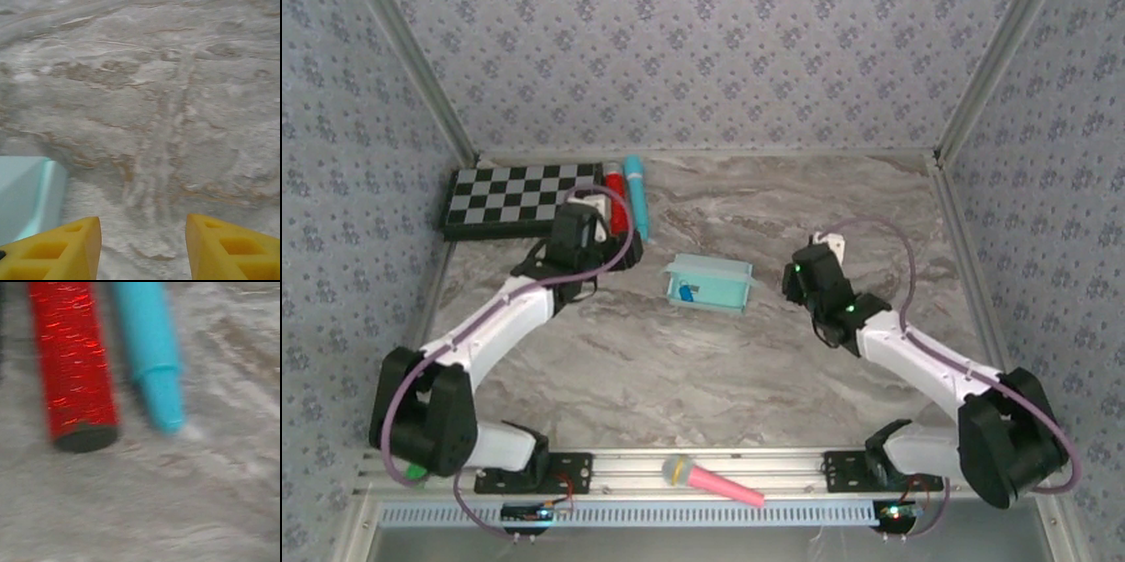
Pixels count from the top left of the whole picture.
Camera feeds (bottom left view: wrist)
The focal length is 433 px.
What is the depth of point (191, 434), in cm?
27.6
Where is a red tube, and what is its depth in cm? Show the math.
Location: (66, 324)
Edges: (33, 318), (95, 309)
Size in the image = √((95 - 33)² + (318 - 309)²) = 63 px
Real size ≈ 3.5 cm
Distance from the camera = focal length · real size / size in the image = 433 · 3.5 / 63 = 24.1 cm
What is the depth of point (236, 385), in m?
0.30
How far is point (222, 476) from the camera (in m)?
0.27
